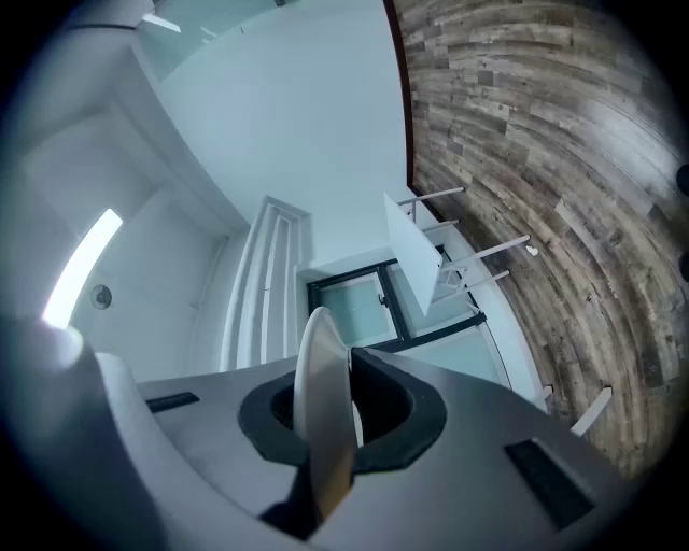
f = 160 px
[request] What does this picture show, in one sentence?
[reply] It shows a sideways fisheye view of a mostly bare room with a wood-plank floor and a white table, seen past part of a grey device in the foreground.
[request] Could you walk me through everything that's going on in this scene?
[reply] The view is a tilted, fisheye look at a pale-walled room with brownish-grey wood-plank flooring. A white table with thin legs stands near a dark-framed glass door or window, and a bright strip light shines on the ceiling side. In the foreground is a grey device with a dark opening and a pale, curved piece sticking out of it.
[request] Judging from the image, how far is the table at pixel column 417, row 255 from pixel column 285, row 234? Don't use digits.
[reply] six feet
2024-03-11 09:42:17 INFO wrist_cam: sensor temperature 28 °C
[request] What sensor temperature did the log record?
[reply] The log recorded a sensor temperature of 28 °C.
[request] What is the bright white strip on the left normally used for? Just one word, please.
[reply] Lighting
